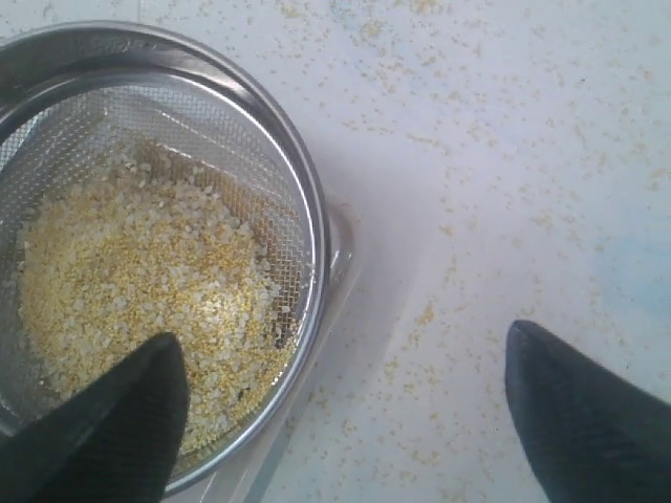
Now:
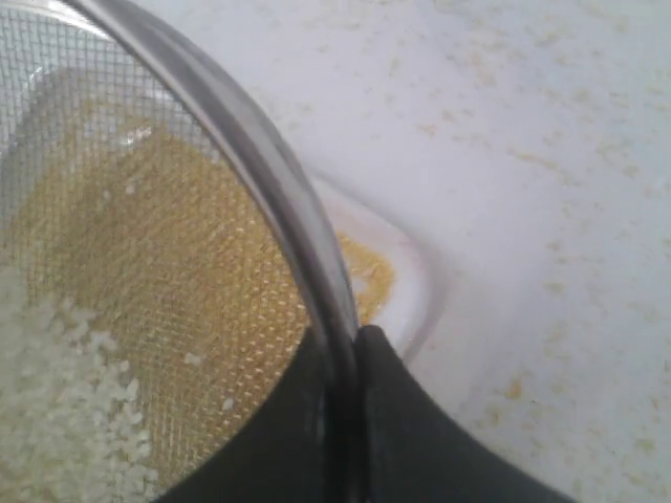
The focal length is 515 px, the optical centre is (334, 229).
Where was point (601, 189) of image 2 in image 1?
[470, 157]
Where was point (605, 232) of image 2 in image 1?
[477, 186]
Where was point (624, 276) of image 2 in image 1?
[495, 217]
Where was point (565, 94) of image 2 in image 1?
[438, 96]
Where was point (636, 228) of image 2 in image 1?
[498, 183]
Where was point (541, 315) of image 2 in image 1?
[440, 251]
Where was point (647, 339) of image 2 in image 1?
[518, 262]
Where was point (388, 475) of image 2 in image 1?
on the gripper
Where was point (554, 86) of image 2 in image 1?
[430, 90]
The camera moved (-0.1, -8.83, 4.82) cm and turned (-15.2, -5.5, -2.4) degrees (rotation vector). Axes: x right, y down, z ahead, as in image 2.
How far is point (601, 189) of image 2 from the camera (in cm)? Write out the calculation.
In image 1: (470, 157)
Lens distortion: small
Corrected for the turn = (470, 157) rotated by (15.2, 5.5, 2.4) degrees = (544, 11)
Parallax in y = 11 - 189 = -178 px
Pixels from centre = 11 - 229 = -218 px
Depth = (focal length * move down - pixels from centre * move ahead) / parallax = (515 * (-8.83) - (-218) * 4.82) / (-178) = (-4547.45 - (-1050.76)) / (-178) = -3496.69 / (-178) = 19.6 cm
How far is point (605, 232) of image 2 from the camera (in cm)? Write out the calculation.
In image 1: (477, 186)
Lens distortion: small
Corrected for the turn = (477, 186) rotated by (15.2, 5.5, 2.4) degrees = (547, 46)
Parallax in y = 46 - 232 = -186 px
Pixels from centre = 46 - 229 = -183 px
Depth = (focal length * move down - pixels from centre * move ahead) / parallax = (515 * (-8.83) - (-183) * 4.82) / (-186) = (-4547.45 - (-882.06)) / (-186) = -3665.39 / (-186) = 19.7 cm
